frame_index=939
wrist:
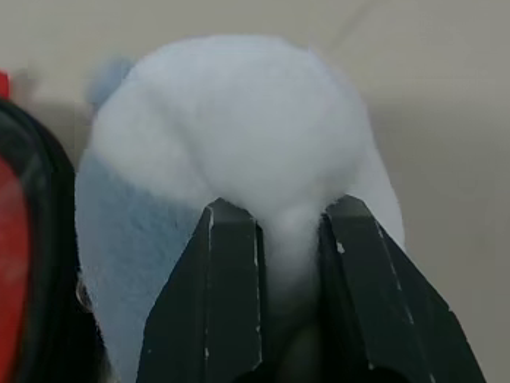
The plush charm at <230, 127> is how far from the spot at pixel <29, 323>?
Around 111 millimetres.
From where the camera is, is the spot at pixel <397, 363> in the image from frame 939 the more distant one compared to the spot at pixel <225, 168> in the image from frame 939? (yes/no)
No.
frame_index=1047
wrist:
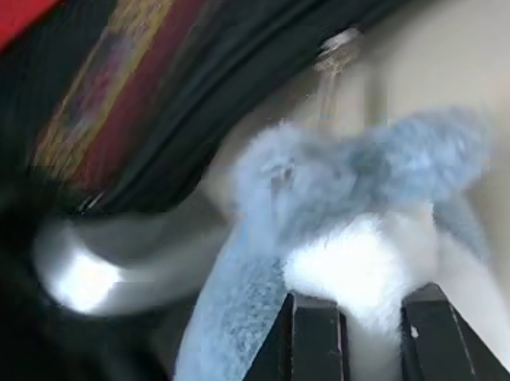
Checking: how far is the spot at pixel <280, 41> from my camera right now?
Around 159 millimetres.
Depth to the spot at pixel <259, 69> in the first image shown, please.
Around 94 millimetres.
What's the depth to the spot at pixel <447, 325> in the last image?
Around 71 millimetres.
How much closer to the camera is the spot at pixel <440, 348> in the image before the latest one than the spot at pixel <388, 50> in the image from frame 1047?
96 millimetres.
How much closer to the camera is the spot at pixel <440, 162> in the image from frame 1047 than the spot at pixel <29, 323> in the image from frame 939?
88 millimetres.
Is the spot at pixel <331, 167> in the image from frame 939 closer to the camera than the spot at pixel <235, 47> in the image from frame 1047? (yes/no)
Yes.
